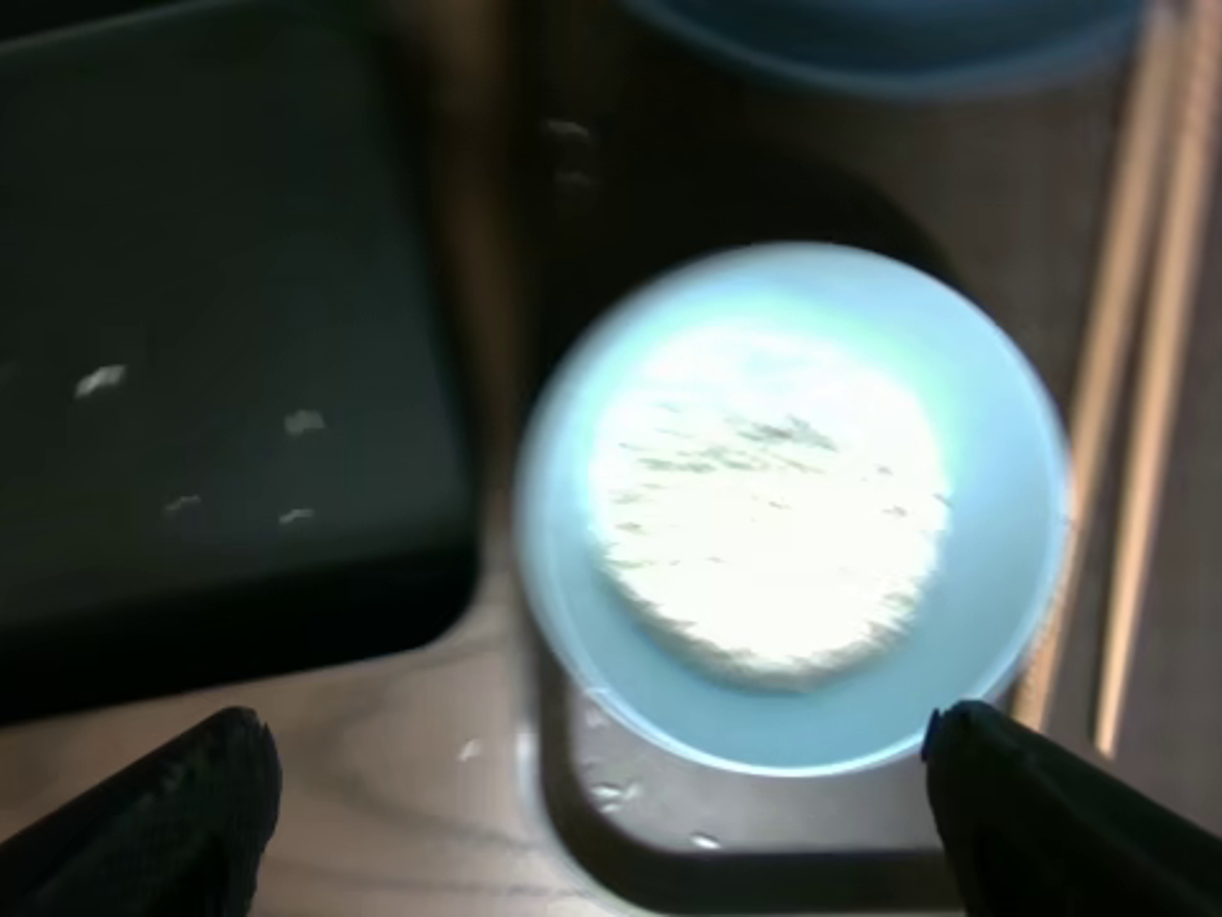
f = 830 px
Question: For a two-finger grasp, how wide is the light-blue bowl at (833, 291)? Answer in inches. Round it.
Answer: Probably around 5 inches.

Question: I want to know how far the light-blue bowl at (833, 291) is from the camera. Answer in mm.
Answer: 193 millimeters from the camera.

